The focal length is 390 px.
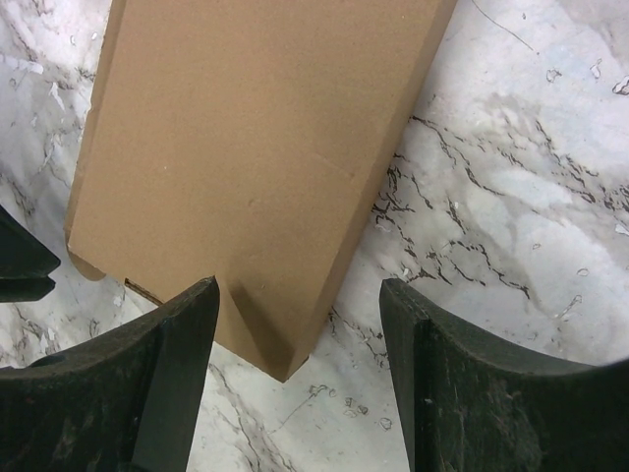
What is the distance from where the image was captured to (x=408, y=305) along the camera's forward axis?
112 mm

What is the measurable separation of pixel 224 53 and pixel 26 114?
0.175m

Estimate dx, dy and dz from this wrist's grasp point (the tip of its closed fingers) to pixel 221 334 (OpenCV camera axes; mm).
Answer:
(-33, 23, 15)

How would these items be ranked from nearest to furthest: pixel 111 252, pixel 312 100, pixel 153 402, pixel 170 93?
pixel 153 402
pixel 312 100
pixel 170 93
pixel 111 252

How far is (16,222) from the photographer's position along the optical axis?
0.191m

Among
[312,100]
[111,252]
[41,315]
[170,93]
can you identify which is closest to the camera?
[312,100]

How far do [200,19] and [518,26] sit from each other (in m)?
0.123

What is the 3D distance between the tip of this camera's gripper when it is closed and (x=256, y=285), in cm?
1.9

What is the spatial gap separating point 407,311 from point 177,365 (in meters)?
0.065

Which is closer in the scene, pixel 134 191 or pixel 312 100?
pixel 312 100

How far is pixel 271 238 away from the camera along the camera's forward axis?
151 mm

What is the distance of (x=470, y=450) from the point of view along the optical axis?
0.071 metres

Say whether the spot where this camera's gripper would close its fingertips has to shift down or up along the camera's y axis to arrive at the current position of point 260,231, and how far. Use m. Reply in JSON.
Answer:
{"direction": "up", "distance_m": 0.021}

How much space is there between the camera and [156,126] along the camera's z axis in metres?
0.166

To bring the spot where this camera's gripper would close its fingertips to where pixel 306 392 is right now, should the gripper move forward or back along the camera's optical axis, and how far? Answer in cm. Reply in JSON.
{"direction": "forward", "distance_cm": 4.2}

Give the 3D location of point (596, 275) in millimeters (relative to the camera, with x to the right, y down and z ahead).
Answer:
(105, 14, 144)

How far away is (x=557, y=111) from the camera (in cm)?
14.3

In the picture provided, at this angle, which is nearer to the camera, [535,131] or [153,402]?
[153,402]

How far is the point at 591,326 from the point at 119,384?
16.0 cm

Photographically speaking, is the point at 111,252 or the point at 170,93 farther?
the point at 111,252

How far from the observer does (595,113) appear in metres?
0.139

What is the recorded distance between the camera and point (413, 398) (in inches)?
4.12

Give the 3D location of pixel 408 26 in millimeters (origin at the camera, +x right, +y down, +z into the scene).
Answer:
(30, -70, 127)

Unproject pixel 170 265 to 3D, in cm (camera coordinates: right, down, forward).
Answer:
(-6.4, 1.2, 17.1)

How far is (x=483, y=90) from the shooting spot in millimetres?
151

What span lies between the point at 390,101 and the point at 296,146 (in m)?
0.037

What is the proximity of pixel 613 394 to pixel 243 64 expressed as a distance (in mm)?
149
